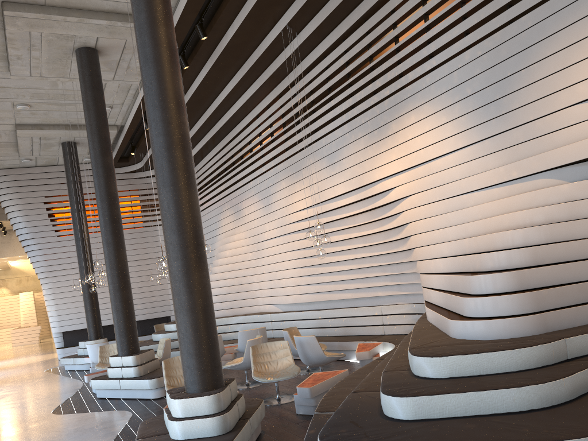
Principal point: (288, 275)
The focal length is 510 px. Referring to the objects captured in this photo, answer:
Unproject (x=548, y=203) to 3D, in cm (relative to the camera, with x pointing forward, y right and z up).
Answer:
(491, 252, 70)

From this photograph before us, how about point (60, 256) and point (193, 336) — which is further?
point (60, 256)

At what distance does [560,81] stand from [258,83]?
6304mm

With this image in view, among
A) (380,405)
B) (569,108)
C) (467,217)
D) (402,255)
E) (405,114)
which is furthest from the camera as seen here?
(402,255)

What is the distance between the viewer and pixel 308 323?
10251mm

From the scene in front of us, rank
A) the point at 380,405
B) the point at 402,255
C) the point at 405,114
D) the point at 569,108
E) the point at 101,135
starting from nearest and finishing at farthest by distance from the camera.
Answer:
the point at 380,405, the point at 569,108, the point at 405,114, the point at 402,255, the point at 101,135

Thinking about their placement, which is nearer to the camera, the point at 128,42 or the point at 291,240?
the point at 128,42

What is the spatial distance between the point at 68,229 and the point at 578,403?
17.2 m

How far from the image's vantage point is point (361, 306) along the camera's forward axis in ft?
30.6

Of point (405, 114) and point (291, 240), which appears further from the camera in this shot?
point (291, 240)

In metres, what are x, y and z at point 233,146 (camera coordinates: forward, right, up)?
(12.63, -1.35, 3.21)

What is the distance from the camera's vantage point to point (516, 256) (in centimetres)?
453

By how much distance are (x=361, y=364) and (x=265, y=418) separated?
2.21m

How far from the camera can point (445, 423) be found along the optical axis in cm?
333

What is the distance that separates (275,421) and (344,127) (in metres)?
4.72

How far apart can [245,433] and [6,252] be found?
86.7ft

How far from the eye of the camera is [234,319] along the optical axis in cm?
1174

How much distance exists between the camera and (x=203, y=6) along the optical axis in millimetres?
8029

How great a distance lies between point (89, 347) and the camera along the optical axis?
37.7 feet

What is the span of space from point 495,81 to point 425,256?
224 centimetres

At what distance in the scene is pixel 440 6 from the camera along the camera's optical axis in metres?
6.23

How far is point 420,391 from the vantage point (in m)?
3.52

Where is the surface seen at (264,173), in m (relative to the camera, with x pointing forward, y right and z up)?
(10.91, -0.51, 2.19)
